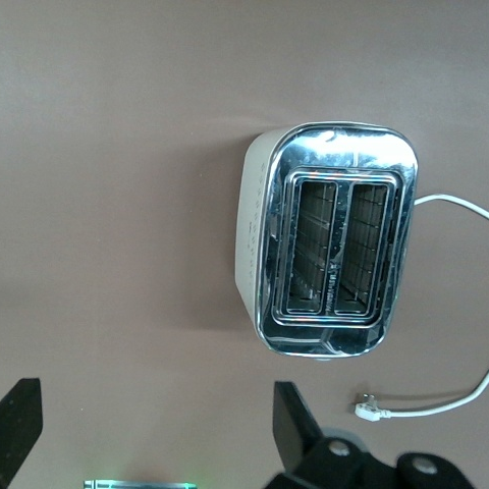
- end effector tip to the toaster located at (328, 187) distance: 12.0 inches.
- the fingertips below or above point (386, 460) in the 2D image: Above.
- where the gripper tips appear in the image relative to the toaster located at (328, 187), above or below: Below.
